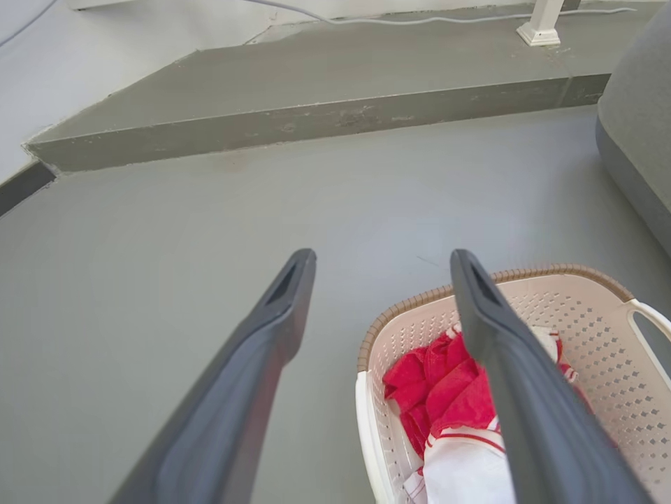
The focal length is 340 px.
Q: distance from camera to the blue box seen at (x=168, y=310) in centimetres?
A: can't see any blue box
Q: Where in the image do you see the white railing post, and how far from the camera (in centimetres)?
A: (x=540, y=27), 63.9 centimetres
